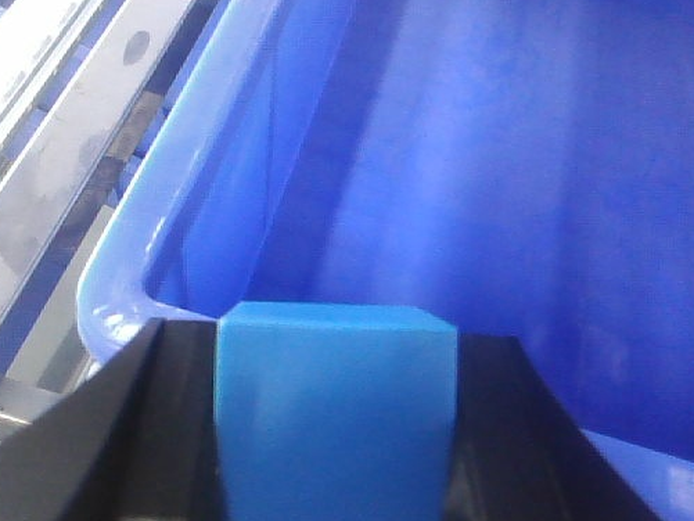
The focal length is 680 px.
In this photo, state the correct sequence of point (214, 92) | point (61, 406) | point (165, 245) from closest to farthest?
1. point (61, 406)
2. point (165, 245)
3. point (214, 92)

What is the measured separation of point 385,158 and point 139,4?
0.197 meters

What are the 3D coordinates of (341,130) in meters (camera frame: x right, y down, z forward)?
(-0.004, -0.085, 0.443)

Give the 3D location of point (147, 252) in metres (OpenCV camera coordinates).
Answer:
(-0.058, -0.002, 0.195)

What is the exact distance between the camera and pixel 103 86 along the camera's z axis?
0.414m

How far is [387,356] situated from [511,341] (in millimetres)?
27

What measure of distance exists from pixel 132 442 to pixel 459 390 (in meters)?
0.045

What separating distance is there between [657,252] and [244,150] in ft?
0.974

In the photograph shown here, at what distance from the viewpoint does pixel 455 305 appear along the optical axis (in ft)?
1.291

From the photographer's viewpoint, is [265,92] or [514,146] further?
[514,146]

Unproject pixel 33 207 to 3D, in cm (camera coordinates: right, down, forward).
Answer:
(-17.1, -2.9, 36.6)

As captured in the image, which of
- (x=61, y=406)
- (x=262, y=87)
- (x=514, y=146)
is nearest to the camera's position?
(x=61, y=406)

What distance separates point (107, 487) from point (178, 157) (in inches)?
5.93

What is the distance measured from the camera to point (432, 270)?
15.82 inches

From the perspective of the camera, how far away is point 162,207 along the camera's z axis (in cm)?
20.2

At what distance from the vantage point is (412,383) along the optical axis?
9.7 centimetres

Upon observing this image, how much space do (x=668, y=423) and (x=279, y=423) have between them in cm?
34.7

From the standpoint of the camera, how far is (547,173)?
1.499 ft

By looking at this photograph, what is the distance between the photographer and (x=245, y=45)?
24.1 cm

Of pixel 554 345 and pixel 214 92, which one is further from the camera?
pixel 554 345

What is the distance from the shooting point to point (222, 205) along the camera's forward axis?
0.252 m

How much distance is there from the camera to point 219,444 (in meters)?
0.094
